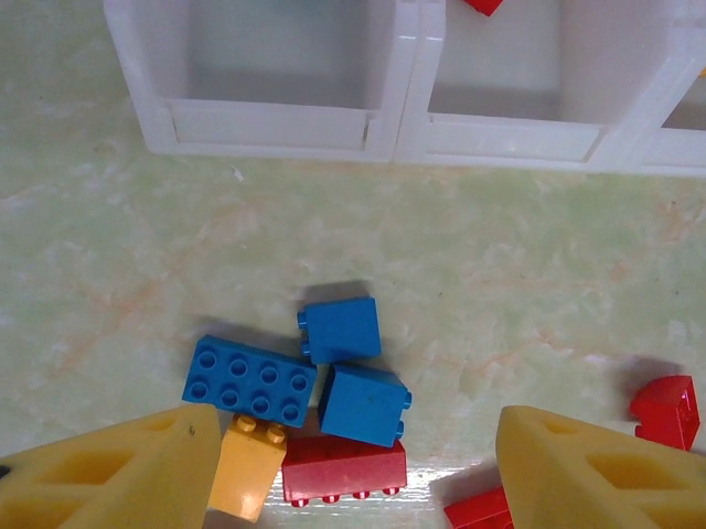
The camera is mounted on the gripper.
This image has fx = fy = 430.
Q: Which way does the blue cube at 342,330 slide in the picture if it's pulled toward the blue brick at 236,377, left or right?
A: left
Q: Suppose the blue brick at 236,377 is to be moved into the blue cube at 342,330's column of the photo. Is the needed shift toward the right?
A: yes
